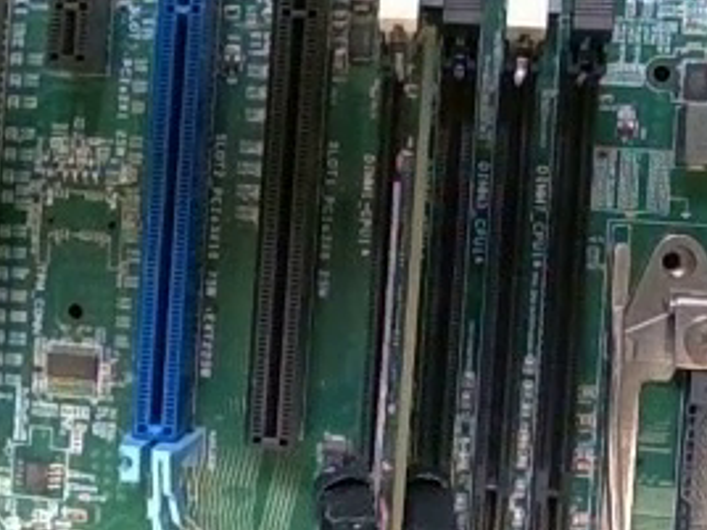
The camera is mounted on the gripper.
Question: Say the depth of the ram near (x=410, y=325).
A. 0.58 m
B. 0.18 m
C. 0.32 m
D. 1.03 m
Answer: B

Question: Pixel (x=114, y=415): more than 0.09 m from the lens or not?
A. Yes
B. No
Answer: A

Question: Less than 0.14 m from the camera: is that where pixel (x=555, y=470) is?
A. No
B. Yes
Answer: A

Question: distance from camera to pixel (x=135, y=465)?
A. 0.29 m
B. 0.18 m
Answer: B

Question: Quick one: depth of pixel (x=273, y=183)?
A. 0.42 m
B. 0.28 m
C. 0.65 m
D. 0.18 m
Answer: D

